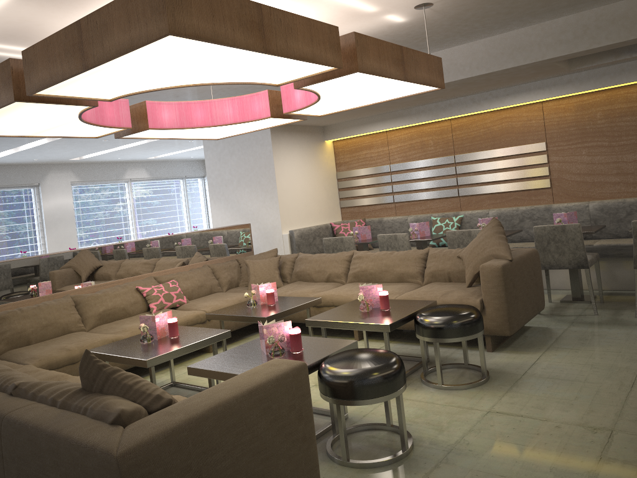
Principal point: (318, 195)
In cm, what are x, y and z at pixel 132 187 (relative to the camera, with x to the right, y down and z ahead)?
(-431, -20, 1273)

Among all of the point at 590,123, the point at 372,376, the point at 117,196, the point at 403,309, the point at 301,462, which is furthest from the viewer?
the point at 117,196

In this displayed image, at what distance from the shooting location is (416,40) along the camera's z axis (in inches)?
192

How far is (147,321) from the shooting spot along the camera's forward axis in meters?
3.65

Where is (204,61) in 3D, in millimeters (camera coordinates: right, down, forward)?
(-523, -619, 2534)

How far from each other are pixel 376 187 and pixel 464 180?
1254mm

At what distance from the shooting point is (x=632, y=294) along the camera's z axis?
5.05 metres

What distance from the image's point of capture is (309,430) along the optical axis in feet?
6.60

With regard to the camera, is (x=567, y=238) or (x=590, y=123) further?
(x=590, y=123)

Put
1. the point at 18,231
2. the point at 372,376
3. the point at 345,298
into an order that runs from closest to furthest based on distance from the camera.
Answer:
the point at 372,376 → the point at 345,298 → the point at 18,231

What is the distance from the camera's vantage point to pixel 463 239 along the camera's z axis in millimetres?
5128

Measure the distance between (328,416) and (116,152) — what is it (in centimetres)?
868

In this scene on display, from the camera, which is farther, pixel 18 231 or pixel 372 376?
pixel 18 231

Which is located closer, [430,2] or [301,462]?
[301,462]

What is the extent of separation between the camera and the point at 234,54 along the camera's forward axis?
248 cm

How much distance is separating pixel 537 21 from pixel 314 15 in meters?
2.10

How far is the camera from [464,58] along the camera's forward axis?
17.1ft

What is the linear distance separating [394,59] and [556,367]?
7.09 ft

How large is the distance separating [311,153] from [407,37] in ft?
9.43

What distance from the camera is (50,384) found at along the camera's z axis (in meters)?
2.01

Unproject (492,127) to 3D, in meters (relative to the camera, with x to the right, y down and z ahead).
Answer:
(2.02, -0.79, 6.39)

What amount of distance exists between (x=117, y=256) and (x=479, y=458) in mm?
3649

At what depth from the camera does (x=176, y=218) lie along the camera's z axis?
44.7ft
